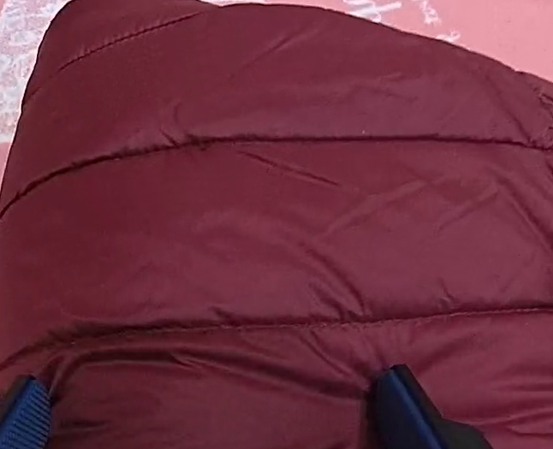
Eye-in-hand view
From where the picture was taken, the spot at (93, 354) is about 11.2 cm away.
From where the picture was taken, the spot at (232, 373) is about 11.1 cm away.
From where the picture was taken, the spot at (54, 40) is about 17.9 cm away.
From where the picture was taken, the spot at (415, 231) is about 13.3 cm away.
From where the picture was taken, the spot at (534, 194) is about 14.6 cm away.
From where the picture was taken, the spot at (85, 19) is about 17.8 cm away.
